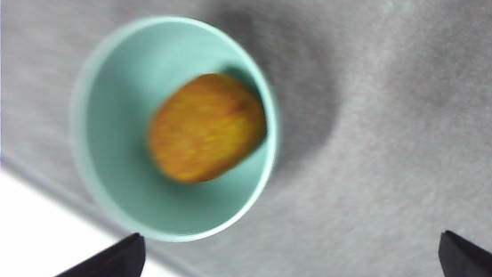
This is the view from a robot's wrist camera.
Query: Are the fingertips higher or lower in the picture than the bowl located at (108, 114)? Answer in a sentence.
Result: The fingertips are lower in the picture.
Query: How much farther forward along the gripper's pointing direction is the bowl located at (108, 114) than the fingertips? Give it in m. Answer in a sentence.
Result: In the pointing direction, the distance still to close between the jaws and the bowl located at (108, 114) is 0.131m.
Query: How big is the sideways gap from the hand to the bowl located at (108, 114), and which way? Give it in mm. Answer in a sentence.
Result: The off-center distance of the bowl located at (108, 114) from the gripper centerline is 112mm to the left.
